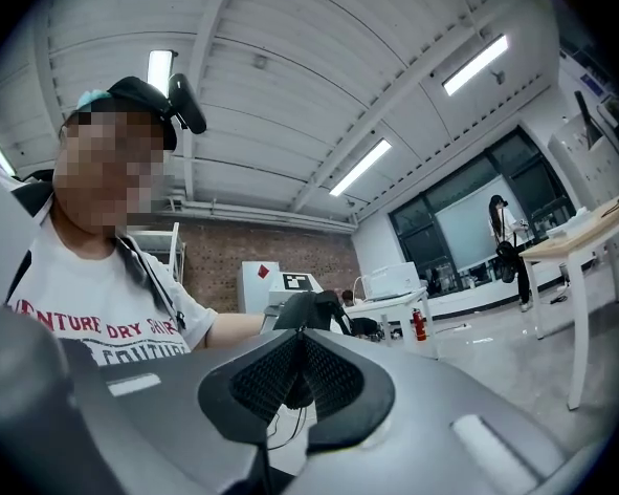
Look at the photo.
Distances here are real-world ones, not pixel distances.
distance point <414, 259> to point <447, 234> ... 0.87 meters
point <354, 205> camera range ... 3.58 meters
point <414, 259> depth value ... 3.13 meters
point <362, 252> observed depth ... 3.99 meters
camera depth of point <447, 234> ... 2.56 meters
